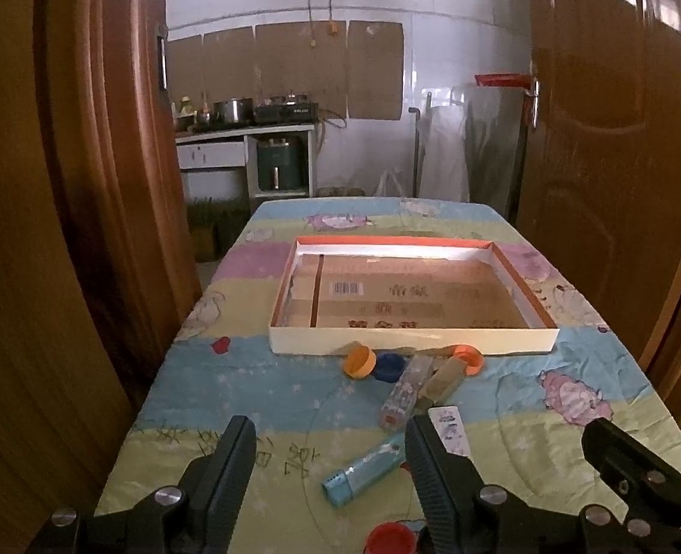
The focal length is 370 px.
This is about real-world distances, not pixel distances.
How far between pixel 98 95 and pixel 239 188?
1.940m

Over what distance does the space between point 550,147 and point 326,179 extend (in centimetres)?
149.6

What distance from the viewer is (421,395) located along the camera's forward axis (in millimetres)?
285

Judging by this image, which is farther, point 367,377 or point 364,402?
point 367,377

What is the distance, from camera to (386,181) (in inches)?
61.19

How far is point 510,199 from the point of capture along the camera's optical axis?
54.62 inches

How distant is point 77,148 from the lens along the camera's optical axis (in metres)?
0.247

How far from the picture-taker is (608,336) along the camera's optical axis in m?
0.375

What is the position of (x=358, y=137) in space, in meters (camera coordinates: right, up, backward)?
(0.111, 0.871, -2.180)

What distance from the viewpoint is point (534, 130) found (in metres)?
1.090

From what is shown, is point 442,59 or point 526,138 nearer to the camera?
point 526,138

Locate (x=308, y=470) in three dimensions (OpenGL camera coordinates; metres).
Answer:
(-0.022, -0.136, -0.236)

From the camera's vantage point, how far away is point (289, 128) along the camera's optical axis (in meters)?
1.662

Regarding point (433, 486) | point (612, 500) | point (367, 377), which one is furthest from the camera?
point (367, 377)

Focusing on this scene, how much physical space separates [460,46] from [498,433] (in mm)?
2388

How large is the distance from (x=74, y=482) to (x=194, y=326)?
0.724ft

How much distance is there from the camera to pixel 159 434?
0.254m

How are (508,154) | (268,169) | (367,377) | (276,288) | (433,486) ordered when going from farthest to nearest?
(268,169) > (508,154) > (276,288) > (367,377) > (433,486)

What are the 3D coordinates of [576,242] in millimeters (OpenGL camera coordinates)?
(644, 116, -861)

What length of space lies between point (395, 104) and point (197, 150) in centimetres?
120.0

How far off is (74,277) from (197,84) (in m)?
2.282

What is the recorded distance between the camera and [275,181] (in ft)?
6.273

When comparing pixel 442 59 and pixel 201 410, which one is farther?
pixel 442 59
